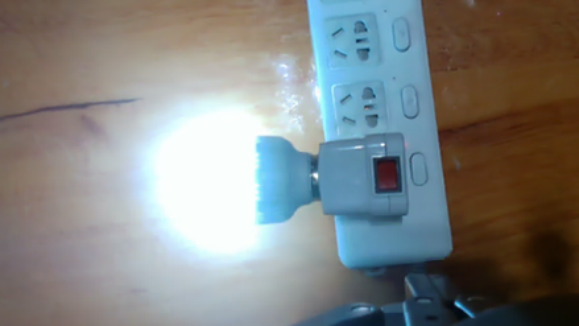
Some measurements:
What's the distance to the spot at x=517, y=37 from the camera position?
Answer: Looks like 38.9 cm.
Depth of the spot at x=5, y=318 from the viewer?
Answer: The spot at x=5, y=318 sits about 41.8 cm away.
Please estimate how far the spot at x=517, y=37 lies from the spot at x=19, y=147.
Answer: It's about 34.4 cm.
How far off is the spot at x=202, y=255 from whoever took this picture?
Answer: Approximately 40.7 cm.
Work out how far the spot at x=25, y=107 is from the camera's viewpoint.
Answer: 41.8 cm.
